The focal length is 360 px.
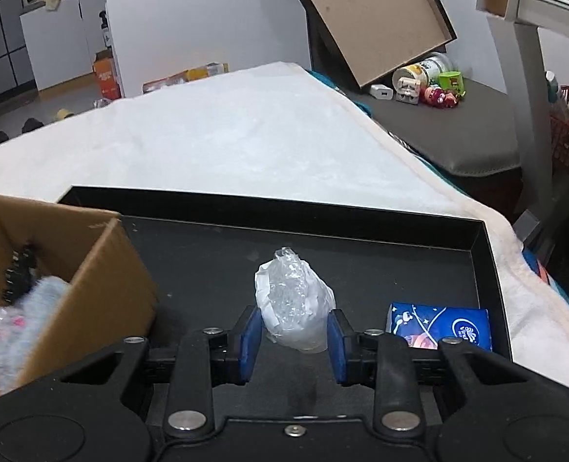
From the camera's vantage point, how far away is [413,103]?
0.626 metres

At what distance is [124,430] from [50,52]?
2.915m

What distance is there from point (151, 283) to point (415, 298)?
19.1 cm

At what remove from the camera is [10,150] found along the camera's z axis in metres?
0.557

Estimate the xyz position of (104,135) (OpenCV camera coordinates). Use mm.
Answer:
(-297, -157, 534)

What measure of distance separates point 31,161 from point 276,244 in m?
0.485

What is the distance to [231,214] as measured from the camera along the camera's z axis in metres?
0.320

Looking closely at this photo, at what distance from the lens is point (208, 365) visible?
78 millimetres

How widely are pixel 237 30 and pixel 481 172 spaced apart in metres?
1.358

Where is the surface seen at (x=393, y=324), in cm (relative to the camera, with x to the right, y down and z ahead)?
(7.0, 6.0, 22.2)

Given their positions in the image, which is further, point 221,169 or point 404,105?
point 404,105

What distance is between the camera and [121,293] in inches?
7.83

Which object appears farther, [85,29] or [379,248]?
[85,29]

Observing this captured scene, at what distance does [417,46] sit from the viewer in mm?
694

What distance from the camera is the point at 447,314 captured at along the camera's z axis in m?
0.221

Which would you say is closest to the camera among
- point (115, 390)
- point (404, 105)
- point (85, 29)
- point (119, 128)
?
point (115, 390)

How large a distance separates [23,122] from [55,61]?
555 millimetres

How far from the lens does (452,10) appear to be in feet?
2.491

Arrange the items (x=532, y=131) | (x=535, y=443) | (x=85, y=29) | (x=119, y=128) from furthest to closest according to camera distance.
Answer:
(x=85, y=29) > (x=119, y=128) > (x=532, y=131) > (x=535, y=443)

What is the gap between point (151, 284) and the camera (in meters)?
0.231

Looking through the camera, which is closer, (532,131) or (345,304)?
(345,304)

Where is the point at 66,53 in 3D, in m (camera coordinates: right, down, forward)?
(-1.606, -1.284, 2.078)

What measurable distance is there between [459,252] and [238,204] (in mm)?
196
